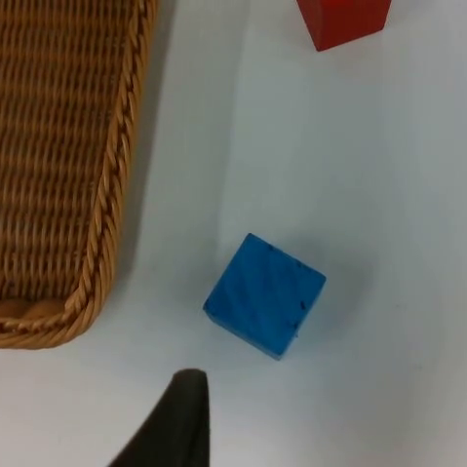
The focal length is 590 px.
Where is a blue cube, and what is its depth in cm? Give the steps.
Position in the image: (266, 294)
Edge pixels: (239, 336), (289, 255)
Apparent size = √((289 − 239)² + (336 − 255)²) = 95 px
Actual size ≈ 5.2 cm
Distance = focal length × actual size / apparent size = 590 × 5.2 / 95 = 32.3 cm
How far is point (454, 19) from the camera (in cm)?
40.6
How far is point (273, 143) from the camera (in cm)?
39.1
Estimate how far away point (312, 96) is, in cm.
39.8
